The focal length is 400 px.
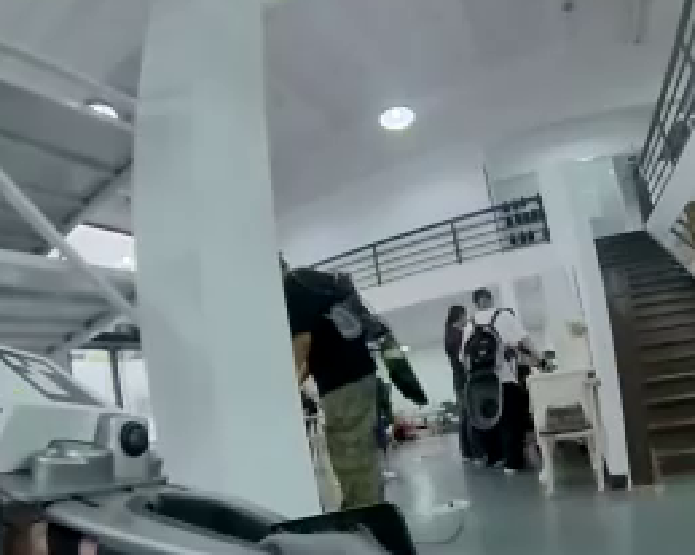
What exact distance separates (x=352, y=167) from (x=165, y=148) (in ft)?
20.890

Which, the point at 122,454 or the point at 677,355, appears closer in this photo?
the point at 122,454

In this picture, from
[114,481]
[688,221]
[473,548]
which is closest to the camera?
[114,481]

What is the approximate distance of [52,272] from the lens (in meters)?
0.822

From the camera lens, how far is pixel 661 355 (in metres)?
2.578

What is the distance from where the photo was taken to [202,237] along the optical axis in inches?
31.53

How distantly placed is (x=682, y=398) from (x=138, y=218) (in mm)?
3049

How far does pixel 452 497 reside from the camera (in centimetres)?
229.2

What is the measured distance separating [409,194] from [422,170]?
476 millimetres

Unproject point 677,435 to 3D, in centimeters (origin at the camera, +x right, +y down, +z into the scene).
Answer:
(204.8, 85.3, 186.9)

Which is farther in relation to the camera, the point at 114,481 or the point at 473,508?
the point at 473,508

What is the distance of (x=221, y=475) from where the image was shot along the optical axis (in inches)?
25.95

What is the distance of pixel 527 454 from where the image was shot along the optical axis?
275.6cm

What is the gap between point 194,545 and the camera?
105 mm

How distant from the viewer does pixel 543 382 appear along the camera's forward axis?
93.05 inches

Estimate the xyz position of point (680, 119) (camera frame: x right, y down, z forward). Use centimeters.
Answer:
(333.7, -195.6, 356.8)

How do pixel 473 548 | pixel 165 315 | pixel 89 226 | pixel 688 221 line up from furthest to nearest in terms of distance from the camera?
1. pixel 89 226
2. pixel 688 221
3. pixel 473 548
4. pixel 165 315

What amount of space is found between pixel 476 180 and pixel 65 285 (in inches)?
258.57

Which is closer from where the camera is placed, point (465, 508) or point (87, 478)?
point (87, 478)

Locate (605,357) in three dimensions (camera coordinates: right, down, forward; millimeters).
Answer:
(1459, 384, 1997)

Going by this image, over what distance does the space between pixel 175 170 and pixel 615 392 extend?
88.69 inches

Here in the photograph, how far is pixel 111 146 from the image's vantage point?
113.9cm

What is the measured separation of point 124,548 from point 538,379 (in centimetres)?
268.4
